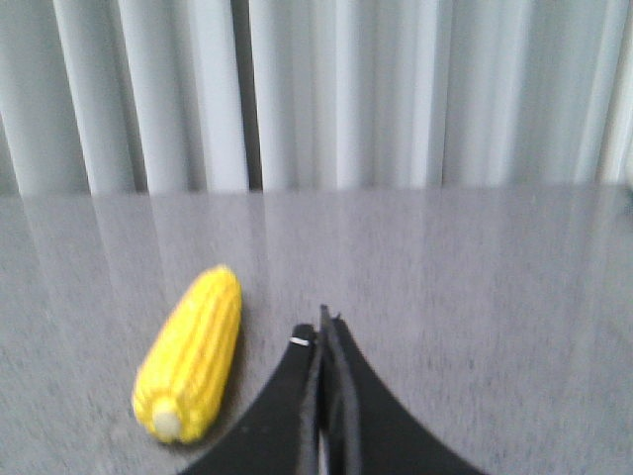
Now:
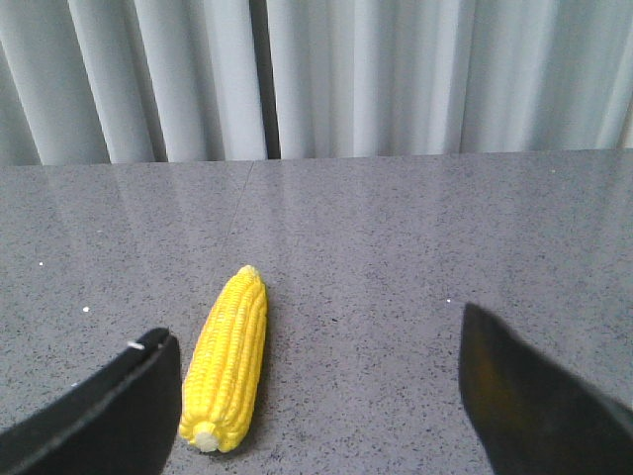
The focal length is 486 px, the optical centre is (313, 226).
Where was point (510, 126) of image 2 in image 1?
[489, 158]
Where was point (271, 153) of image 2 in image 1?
[253, 185]
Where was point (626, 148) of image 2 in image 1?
[604, 182]
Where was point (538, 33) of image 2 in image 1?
[510, 67]
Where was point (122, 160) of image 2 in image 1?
[101, 190]
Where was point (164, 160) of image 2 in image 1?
[145, 191]
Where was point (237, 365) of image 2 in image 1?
[206, 346]
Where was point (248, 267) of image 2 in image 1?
[223, 265]
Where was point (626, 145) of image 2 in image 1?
[604, 177]
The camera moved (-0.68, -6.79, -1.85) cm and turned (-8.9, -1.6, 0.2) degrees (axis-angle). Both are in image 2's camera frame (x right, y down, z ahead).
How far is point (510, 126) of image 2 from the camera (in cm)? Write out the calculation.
Match in image 1: (489, 158)
Lens distortion: small
Without the rotation = (489, 158) rotated by (8.9, 1.6, -0.2) degrees = (511, 77)
Disparity in y = 77 - 126 = -49 px
Pixels from centre = 77 - 226 = -149 px
Depth = (focal length · move down - pixels from centre · move ahead) / disparity = (486 · (-6.79) - (-149) · (-1.85)) / (-49) = (-3299.94 - 275.65) / (-49) = -3575.59 / (-49) = 73.0 cm
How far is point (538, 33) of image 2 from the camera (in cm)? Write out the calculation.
Match in image 1: (510, 67)
Lens distortion: small
Without the rotation = (510, 67) rotated by (8.9, 1.6, -0.2) degrees = (539, -25)
Disparity in y = -25 - 33 = -58 px
Pixels from centre = -25 - 226 = -251 px
Depth = (focal length · move down - pixels from centre · move ahead) / disparity = (486 · (-6.79) - (-251) · (-1.85)) / (-58) = (-3299.94 - 464.35) / (-58) = -3764.29 / (-58) = 64.9 cm
